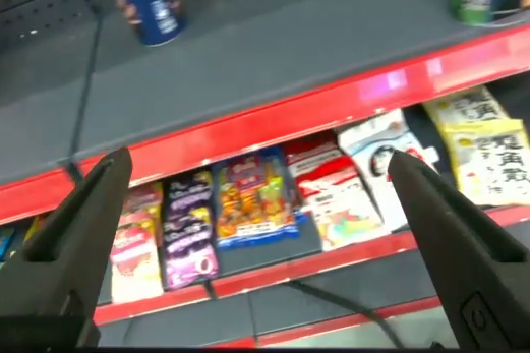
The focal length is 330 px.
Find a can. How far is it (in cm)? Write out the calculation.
Position in the image: (149, 3)
Opposite edges: (124, 16), (183, 16)
Size in pixels = 183 - 124 = 59 px
Actual size ≈ 6.9 cm
Distance from the camera = focal length × actual size / size in pixels = 330 × 6.9 / 59 = 38.6 cm
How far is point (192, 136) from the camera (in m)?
0.314
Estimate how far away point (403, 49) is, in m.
0.289
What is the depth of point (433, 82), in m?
0.294
